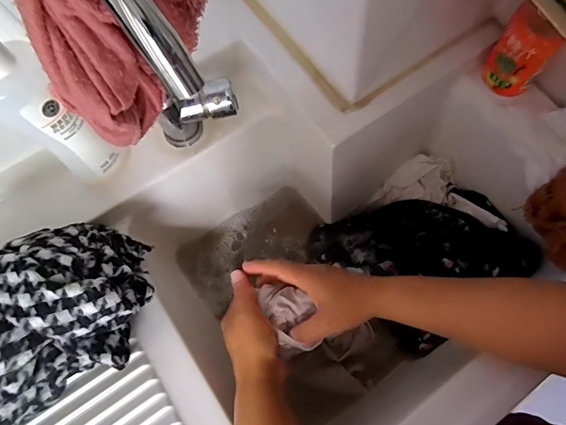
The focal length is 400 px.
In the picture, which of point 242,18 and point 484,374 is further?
point 242,18

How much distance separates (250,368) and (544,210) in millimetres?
370

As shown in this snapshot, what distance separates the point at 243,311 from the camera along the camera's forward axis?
1.356ft

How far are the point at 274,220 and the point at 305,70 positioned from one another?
0.772 feet

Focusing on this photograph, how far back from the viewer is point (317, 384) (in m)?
0.540

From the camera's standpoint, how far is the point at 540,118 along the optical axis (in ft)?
1.443

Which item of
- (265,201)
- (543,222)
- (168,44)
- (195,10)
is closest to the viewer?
(168,44)

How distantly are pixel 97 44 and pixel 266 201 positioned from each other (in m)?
0.392

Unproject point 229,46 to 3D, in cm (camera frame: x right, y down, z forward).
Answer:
(-6.3, -20.5, 51.3)

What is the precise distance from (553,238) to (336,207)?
282mm

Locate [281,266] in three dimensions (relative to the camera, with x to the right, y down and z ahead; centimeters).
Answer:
(0.0, 5.8, 42.8)

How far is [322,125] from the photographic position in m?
0.452

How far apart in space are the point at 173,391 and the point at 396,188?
400 mm

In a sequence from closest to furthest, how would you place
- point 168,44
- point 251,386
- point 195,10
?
point 168,44
point 195,10
point 251,386

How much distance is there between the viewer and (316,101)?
468 millimetres

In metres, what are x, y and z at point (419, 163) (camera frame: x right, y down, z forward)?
(0.205, -0.073, 0.579)

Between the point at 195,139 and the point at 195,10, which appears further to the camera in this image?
the point at 195,139

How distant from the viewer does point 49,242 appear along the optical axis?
16.51 inches

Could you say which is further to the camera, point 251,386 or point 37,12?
point 251,386

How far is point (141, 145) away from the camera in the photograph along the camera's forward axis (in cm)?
50.8

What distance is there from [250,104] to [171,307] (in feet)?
0.887

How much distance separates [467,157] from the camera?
54.5cm

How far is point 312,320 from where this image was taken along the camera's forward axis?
39.8 cm
